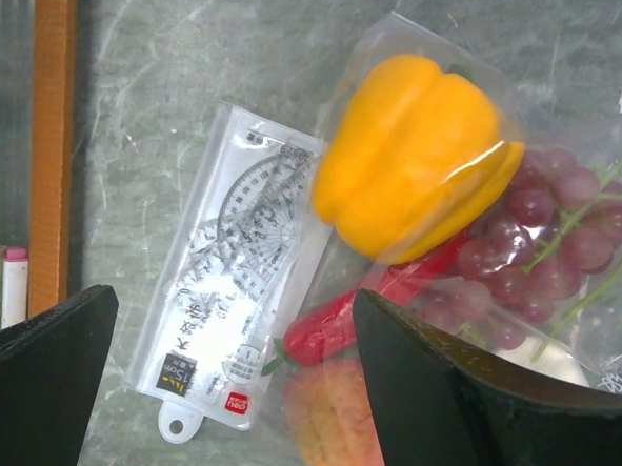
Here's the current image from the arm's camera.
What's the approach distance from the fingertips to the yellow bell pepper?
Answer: 50 millimeters
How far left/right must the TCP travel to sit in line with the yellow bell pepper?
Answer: right by 69 millimeters
